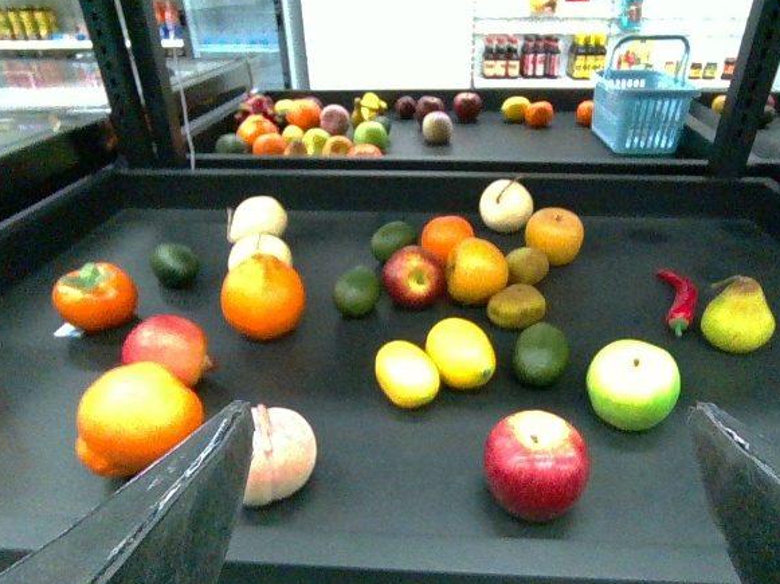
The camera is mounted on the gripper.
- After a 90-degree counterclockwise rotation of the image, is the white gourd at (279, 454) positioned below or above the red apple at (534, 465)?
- below
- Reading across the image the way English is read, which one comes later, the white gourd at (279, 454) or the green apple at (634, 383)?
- the green apple
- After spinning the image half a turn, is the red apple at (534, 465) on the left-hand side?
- yes
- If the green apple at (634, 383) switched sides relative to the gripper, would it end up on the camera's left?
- yes
